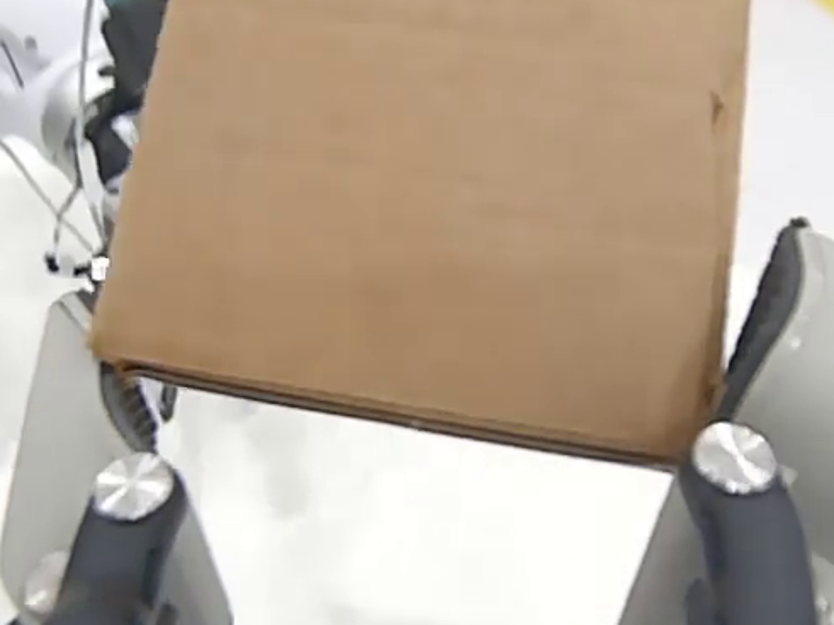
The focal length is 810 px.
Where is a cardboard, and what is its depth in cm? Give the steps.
Position in the image: (437, 172)
Opposite edges: (147, 104), (738, 170)
Span in pixels = √((738 - 147)² + (170 - 104)²) = 595 px
Real span ≈ 8.1 cm
Depth = focal length × real span / span in pixels = 810 × 8.1 / 595 = 11.0 cm
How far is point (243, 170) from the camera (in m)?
0.109
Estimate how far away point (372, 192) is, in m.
0.107
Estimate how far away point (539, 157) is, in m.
0.107
